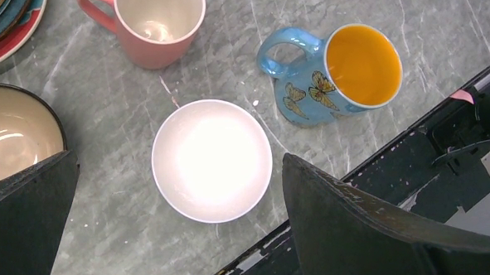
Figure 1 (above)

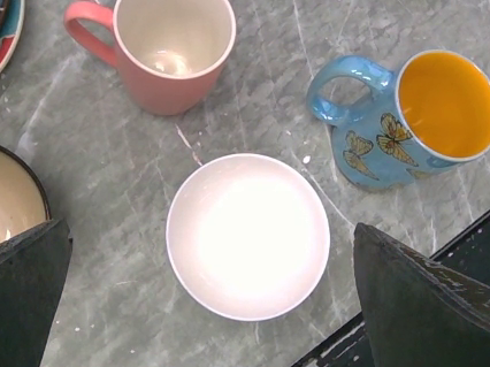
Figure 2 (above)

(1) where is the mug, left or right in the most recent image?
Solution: right
